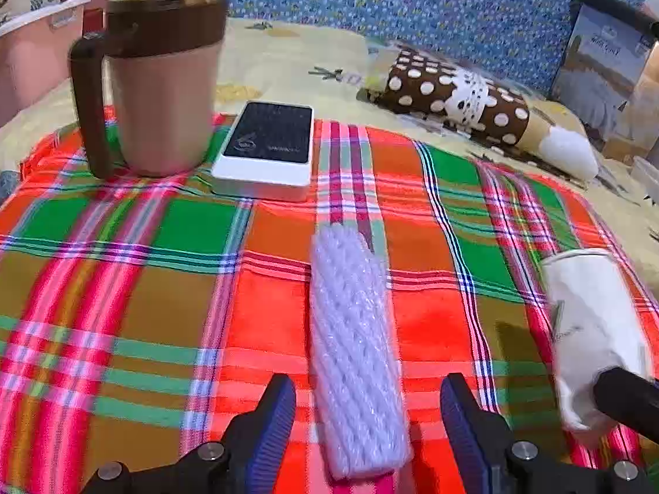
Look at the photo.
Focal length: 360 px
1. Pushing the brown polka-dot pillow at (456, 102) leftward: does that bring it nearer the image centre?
Yes.
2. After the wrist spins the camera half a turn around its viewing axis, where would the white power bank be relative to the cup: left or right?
Right.
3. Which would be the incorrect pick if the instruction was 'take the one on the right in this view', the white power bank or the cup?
The white power bank.
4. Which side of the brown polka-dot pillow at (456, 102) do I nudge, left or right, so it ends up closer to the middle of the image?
Right.
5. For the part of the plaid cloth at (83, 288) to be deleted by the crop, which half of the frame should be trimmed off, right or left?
Left.
